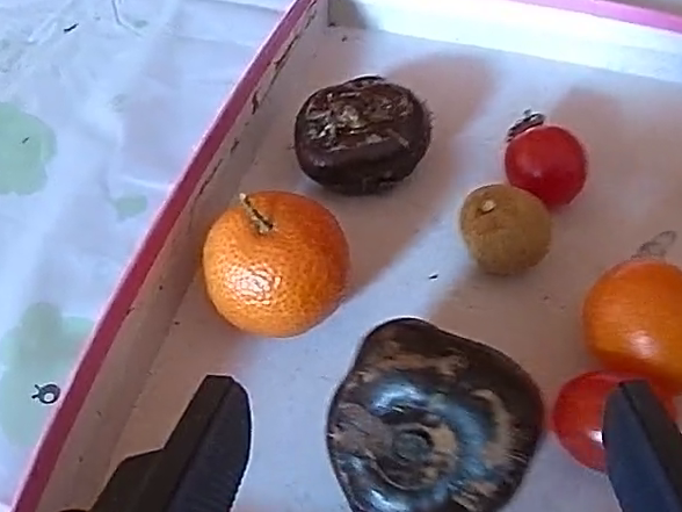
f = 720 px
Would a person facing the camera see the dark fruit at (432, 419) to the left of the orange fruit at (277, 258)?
Yes.

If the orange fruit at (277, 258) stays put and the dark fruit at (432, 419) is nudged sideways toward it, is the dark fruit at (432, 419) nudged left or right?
Left.

